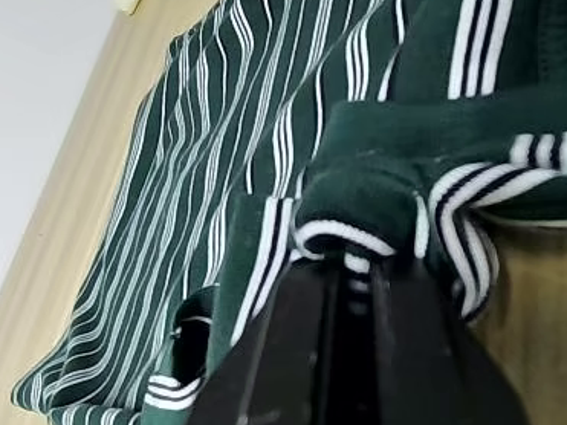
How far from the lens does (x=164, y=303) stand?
0.841 feet

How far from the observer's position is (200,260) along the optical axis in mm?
231

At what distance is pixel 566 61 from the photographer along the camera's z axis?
9.0 cm

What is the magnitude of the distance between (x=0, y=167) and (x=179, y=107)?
1.434 feet

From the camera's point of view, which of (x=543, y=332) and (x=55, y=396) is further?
(x=55, y=396)

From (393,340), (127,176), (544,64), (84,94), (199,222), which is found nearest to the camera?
(393,340)

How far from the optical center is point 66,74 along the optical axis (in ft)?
2.455

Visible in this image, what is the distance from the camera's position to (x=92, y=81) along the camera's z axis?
2.403 feet

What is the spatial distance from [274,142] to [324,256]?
10.9cm

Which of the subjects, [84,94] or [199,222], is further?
[84,94]

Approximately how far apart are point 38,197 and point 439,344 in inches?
29.07

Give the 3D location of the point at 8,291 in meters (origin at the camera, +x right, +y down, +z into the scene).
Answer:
(-0.336, 0.097, 0.632)

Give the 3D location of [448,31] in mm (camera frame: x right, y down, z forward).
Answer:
(39, -43, 105)

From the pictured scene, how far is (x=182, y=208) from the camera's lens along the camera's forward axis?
0.921 ft

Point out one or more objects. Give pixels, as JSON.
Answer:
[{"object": "T-shirt", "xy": [465, 156]}]

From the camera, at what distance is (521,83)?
94 millimetres

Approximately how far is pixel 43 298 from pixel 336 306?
482mm

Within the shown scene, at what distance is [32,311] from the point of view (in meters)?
0.504
